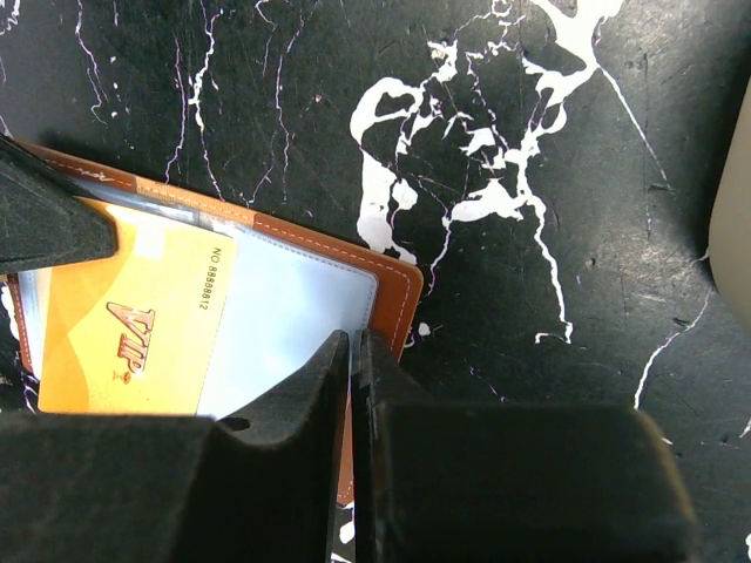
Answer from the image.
(1) What's the distance between the gripper's fingertips and the card holder seen at x=397, y=280?
A. 14 mm B. 43 mm C. 25 mm D. 8 mm
Solution: C.
(2) would 27 mm of forward travel leave the gripper short of the wallet seen at x=296, y=275
A. Yes B. No
Solution: B.
(3) Measure how far the yellow VIP card is from the gripper's fingertips.
A. 79 mm B. 151 mm C. 41 mm D. 289 mm
Solution: A.
